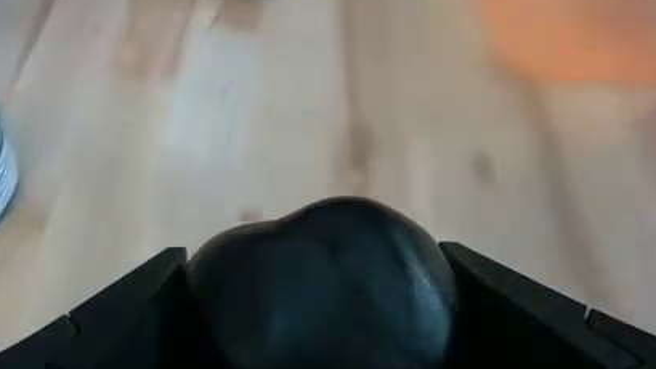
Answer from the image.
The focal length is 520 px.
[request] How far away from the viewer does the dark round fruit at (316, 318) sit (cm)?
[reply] 7.3 cm
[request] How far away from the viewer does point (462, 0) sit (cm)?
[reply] 37.0 cm
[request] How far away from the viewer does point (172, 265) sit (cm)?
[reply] 9.1 cm
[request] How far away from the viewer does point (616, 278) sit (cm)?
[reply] 26.3 cm
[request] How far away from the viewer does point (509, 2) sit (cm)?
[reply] 37.8 cm
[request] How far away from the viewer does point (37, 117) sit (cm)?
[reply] 26.0 cm
